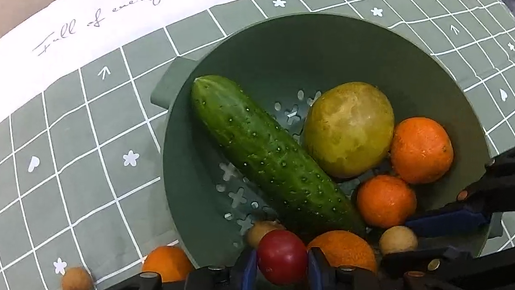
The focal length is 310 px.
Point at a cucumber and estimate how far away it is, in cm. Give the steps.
Pixel: (271, 156)
Opposite edges: (252, 181), (297, 141)
Span in pixels = sqrt((297 - 252)**2 + (181 - 141)**2) = 60 px
Actual span ~ 3.5 cm
Distance from the camera = focal length * actual span / span in pixels = 310 * 3.5 / 60 = 18.1 cm
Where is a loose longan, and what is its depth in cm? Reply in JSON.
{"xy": [77, 283], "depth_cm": 17.8}
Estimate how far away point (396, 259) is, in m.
0.163
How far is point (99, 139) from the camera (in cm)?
22.7
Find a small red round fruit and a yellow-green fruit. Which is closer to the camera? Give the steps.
Small red round fruit: pixel (281, 257), depth ~ 15.1 cm
Yellow-green fruit: pixel (348, 129), depth ~ 19.1 cm
Comparison: 15.1 < 19.1
Closer to the camera: small red round fruit
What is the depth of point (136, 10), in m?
0.272
